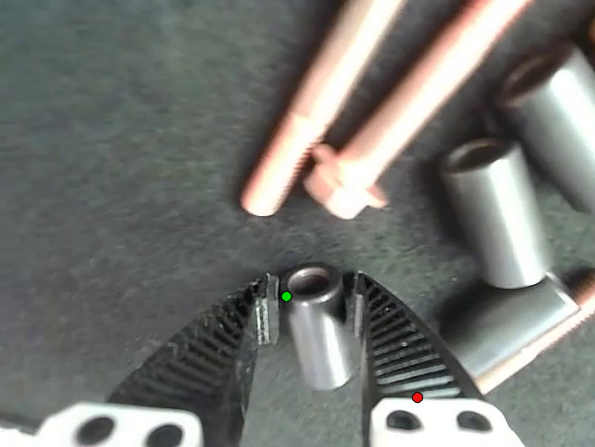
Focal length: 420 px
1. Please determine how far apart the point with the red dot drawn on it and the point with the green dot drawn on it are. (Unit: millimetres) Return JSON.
{"result_mm": 46}
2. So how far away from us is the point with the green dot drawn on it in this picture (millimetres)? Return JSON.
{"result_mm": 118}
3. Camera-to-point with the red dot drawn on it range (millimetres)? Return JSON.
{"result_mm": 81}
